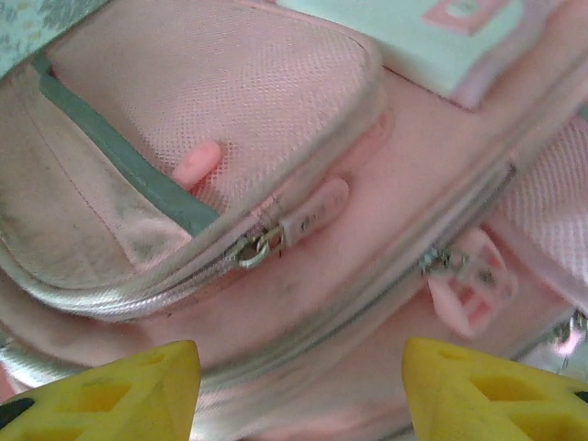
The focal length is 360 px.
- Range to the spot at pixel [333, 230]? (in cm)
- 11.9 cm
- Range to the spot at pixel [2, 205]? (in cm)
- 14.1 cm
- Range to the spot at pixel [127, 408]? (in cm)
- 6.0 cm
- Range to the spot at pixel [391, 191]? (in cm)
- 12.3 cm
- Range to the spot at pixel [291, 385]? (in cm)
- 11.5 cm
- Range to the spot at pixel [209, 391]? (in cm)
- 10.6 cm
